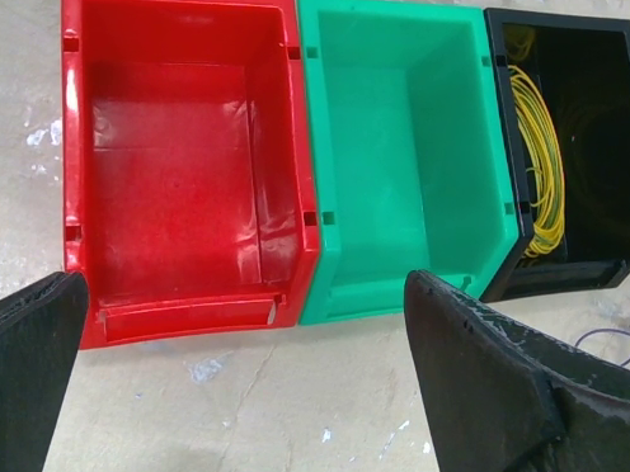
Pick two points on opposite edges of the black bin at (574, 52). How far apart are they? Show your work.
Actual span ≈ 18.1 cm
Edges: (576, 289), (578, 16)
Span in pixels = √((578 − 576)² + (289 − 16)²) = 273 px
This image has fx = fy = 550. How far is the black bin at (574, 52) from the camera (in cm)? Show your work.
Distance from the camera = focal length × actual span ÷ span in pixels = 550 × 18.1 ÷ 273 = 36.5 cm
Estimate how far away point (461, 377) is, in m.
0.104
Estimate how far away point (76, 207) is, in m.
0.245
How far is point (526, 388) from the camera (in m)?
0.079
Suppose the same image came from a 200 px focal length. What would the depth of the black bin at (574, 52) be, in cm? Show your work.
Distance from the camera = focal length × actual span ÷ span in pixels = 200 × 18.1 ÷ 273 = 13.3 cm
